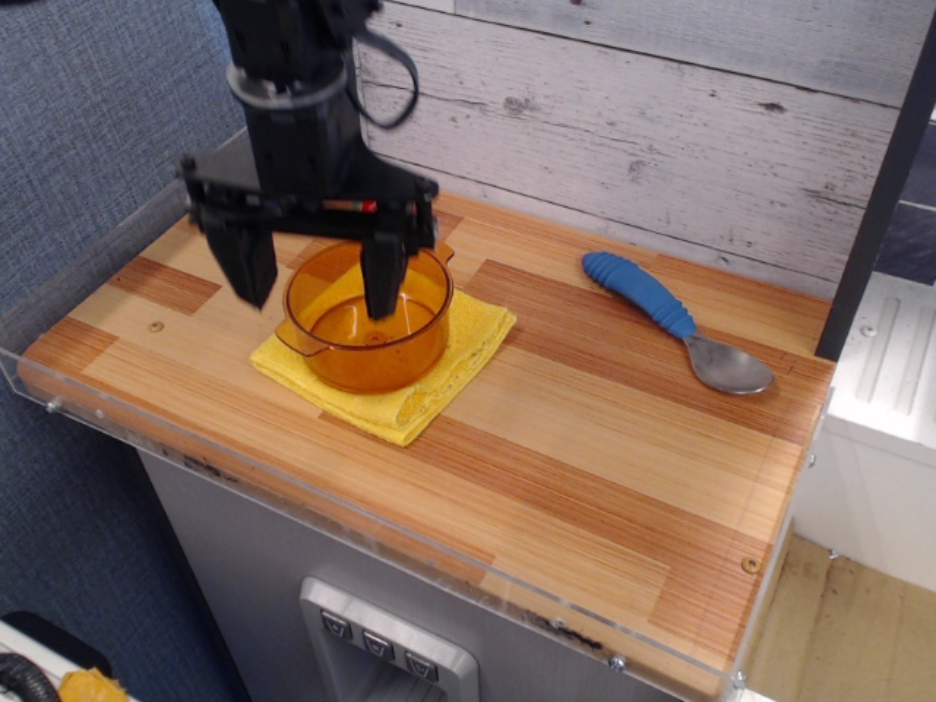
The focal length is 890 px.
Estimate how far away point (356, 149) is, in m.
0.347
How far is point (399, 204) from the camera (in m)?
0.342
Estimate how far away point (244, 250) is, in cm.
35.6
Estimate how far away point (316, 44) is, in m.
0.291
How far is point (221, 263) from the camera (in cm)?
35.9
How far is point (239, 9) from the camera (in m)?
0.280
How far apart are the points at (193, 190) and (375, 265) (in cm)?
7.7
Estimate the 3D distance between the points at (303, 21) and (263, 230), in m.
0.098
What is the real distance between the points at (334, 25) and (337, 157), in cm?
5.6
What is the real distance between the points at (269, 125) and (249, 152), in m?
0.041
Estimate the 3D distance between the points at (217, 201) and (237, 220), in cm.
1.1
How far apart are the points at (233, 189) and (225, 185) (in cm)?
1.3
